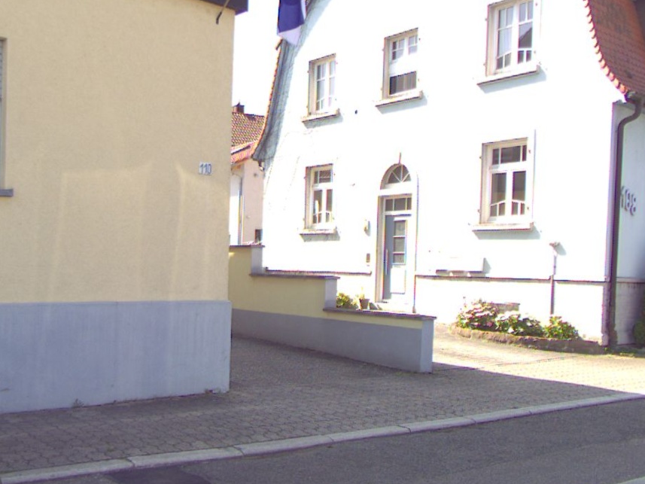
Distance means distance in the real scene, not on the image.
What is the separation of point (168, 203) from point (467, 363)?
234 inches

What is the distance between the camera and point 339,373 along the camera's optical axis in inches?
394

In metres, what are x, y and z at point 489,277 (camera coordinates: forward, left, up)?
(16.56, -3.41, -0.75)

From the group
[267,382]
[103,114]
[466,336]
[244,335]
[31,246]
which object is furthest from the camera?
[466,336]

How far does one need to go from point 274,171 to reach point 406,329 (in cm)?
1153

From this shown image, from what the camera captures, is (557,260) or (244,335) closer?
(244,335)

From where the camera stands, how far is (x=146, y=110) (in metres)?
7.62

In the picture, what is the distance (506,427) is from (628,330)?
8.86 m

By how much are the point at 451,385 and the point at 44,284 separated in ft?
17.3

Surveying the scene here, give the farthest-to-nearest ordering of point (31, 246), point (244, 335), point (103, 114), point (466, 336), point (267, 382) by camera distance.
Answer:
point (466, 336), point (244, 335), point (267, 382), point (103, 114), point (31, 246)

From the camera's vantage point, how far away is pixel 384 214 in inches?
745

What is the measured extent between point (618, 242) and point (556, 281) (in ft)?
4.29

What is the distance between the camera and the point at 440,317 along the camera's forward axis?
17.3m

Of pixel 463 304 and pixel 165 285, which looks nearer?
pixel 165 285

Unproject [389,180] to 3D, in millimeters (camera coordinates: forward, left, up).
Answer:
(18866, -1530, 1434)

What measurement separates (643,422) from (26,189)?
265 inches

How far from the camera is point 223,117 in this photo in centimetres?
833

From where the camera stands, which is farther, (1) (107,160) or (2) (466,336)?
(2) (466,336)

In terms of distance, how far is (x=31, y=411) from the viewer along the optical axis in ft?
21.2

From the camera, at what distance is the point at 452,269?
56.3 feet

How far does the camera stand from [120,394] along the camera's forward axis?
7.24 m

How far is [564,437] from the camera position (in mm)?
7300

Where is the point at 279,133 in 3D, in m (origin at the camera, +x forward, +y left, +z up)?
(21.73, 1.31, 3.00)
